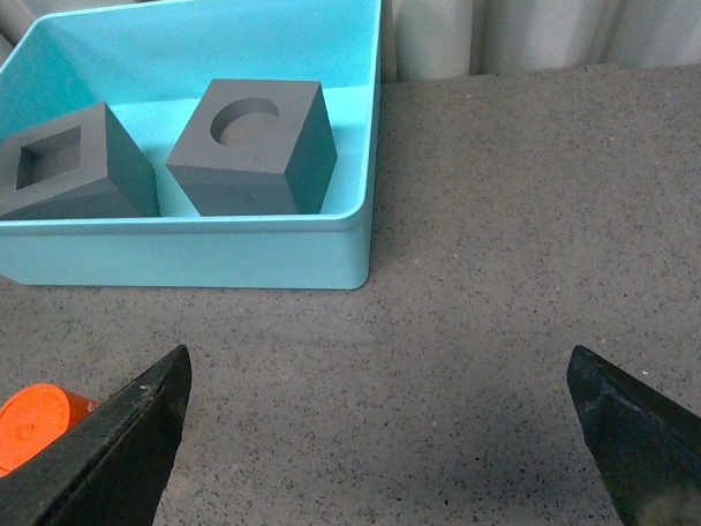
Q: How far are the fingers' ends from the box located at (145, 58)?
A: ~443 millimeters
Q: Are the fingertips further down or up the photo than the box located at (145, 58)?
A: down
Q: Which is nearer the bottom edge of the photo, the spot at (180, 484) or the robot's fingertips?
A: the spot at (180, 484)
